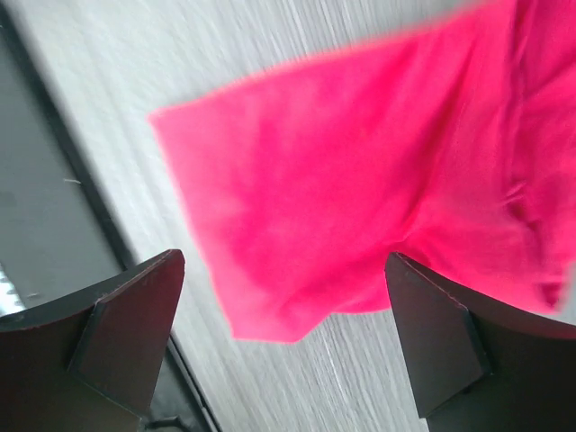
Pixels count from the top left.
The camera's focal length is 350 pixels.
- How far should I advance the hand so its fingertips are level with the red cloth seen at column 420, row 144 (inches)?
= 2.4
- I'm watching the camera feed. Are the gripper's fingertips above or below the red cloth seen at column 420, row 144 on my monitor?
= Below.
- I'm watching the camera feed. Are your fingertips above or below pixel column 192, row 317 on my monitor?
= Above.
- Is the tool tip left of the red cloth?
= Yes.
